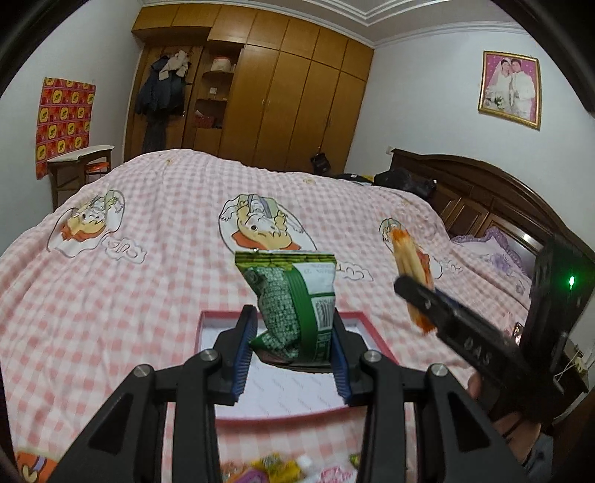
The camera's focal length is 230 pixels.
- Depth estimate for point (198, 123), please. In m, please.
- About 2.40 m.
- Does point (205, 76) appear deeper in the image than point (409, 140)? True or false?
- True
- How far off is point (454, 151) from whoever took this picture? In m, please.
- Around 1.29 m.
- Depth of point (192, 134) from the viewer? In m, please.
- Maybe 2.48 m.
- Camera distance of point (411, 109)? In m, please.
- The depth is 1.66 m.
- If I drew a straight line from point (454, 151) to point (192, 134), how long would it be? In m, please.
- Estimated: 2.90 m.
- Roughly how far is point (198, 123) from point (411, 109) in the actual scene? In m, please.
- I'd say 2.48 m.
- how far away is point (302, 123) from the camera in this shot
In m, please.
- It's 2.39 m away.
